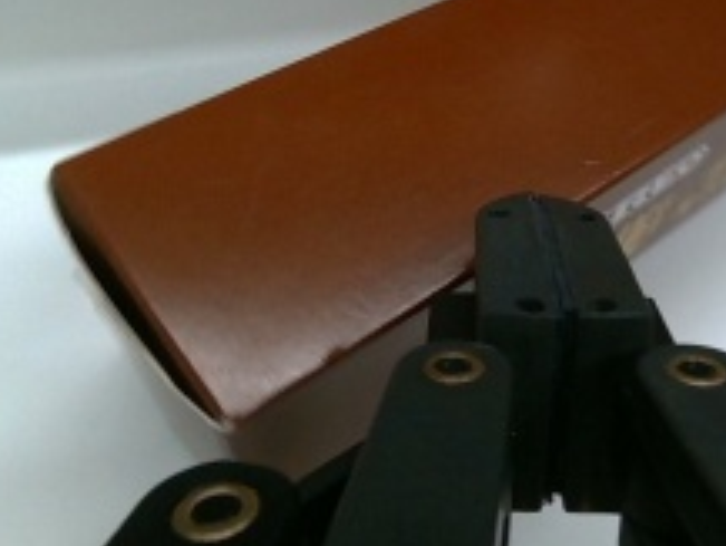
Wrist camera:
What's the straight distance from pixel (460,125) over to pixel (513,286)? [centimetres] Roughly 3.3 cm in a straight line.
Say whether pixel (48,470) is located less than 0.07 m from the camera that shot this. No.
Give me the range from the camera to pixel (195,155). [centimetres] I'd say 10.0 cm.
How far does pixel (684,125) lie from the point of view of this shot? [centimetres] Roughly 11.6 cm from the viewpoint.
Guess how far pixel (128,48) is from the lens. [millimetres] Estimated at 188 mm.
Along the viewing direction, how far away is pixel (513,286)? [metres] Estimated at 0.079 m.
